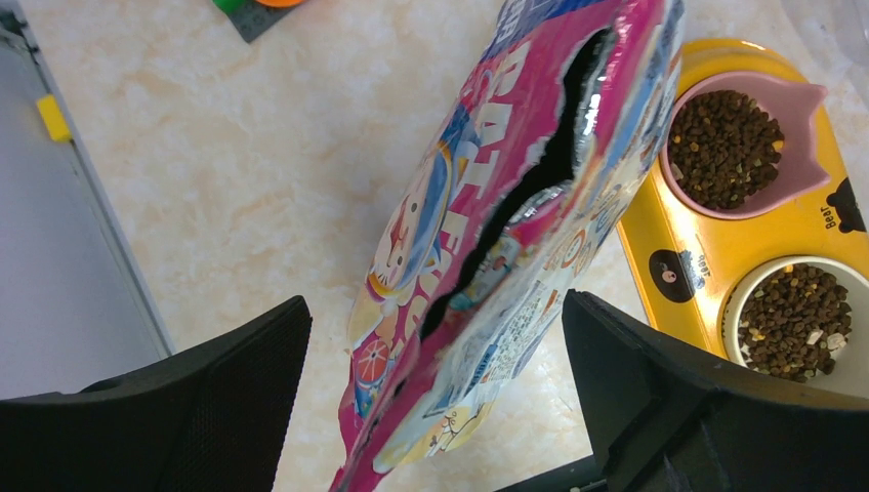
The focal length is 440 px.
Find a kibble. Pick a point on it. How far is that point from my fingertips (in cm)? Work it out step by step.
Where the fingertips would meet: pixel (441, 303), depth: about 14.9 cm
Kibble: pixel (726, 140), depth: about 38.8 cm
Forward = object depth - fingertip depth = 38.8 - 14.9 = 23.9 cm
Right of the fingertips: about 25.2 cm
Down from the fingertips: about -11.3 cm
Distance = sqrt(forward^2 + right^2 + down^2) = sqrt(23.9^2 + 25.2^2 + (-11.3)^2) = 36.5 cm
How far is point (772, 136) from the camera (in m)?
0.40
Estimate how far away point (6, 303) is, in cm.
40.3
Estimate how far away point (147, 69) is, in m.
0.47
